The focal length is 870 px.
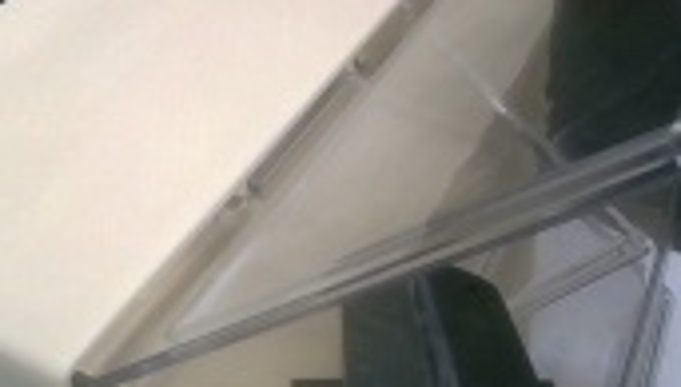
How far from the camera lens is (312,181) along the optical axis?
0.161 metres

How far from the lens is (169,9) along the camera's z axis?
178 mm

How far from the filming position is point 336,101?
0.171 metres

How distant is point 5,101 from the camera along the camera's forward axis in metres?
0.149

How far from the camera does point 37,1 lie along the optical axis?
173 millimetres

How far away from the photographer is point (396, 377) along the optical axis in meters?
0.087

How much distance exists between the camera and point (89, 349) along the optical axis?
0.374ft

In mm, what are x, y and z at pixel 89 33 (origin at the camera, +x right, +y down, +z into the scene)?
(-48, -30, 168)

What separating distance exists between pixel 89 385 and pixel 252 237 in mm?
41

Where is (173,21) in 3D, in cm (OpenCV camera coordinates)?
(-3.3, -3.4, 17.6)

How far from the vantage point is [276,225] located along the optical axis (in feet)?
0.492

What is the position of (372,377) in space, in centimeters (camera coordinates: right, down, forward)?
(0.3, 1.9, 8.6)

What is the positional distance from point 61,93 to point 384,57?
0.069 meters

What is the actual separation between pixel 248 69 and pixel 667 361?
37.2cm

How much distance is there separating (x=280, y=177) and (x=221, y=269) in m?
0.023

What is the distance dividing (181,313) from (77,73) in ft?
0.181

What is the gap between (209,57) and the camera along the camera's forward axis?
168mm
